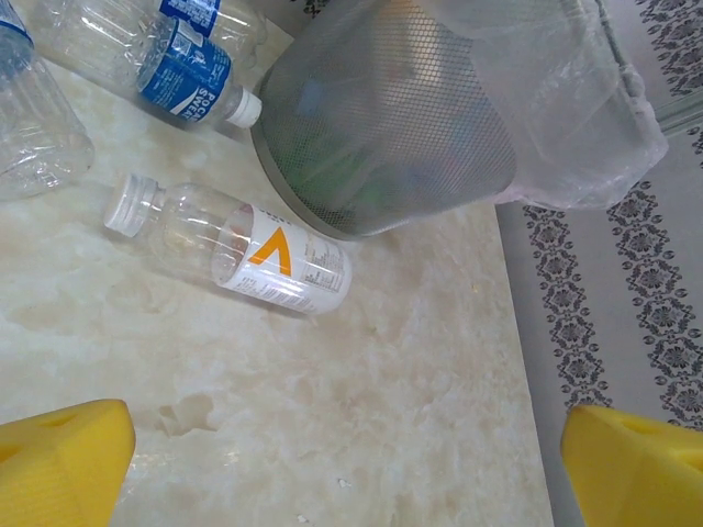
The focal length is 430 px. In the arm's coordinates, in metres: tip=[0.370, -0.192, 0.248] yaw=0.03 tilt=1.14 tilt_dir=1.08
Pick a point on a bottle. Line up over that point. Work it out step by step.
Bottle: at (205, 235)
Spot straight below the gripper: (40, 453)
Gap right in the picture: about 0.054 m
Gap up in the picture: about 0.146 m
Picture right, in the arm's axes = (cos(yaw), sin(yaw)) = (cos(0.03), sin(0.03)) = (1.000, 0.030)
Picture up, in the arm's axes = (-sin(yaw), cos(yaw)) = (-0.030, 1.000)
Move = gap right * picture right + gap up * picture up = 0.054 * (1.000, 0.030) + 0.146 * (-0.030, 1.000) = (0.050, 0.148) m
New position = tip + move = (0.370, -0.192) + (0.050, 0.148) = (0.420, -0.044) m
Distance to move = sqrt(0.050^2 + 0.148^2) = 0.156 m
Lined up before moving (within 0.02 m)? 0.156 >= 0.02, so no
